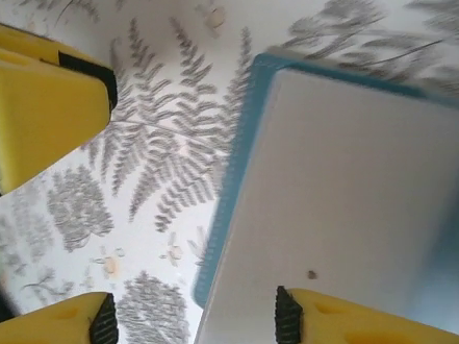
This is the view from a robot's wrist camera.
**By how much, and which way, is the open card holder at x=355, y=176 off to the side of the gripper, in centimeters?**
Probably 5.1 centimeters right.

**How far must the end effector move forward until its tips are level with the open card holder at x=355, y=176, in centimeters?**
About 4.3 centimeters.

